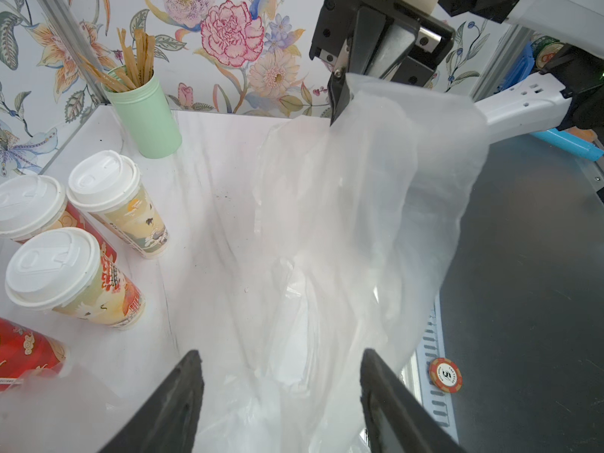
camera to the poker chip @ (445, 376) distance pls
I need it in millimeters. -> 380
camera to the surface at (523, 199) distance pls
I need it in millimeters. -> 563
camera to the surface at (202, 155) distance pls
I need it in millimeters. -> 585
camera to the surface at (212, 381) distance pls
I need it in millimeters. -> 359
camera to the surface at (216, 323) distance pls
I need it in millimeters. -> 400
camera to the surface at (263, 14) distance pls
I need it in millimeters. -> 548
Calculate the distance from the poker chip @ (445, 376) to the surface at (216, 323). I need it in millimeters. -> 342
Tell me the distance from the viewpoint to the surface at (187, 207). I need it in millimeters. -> 509
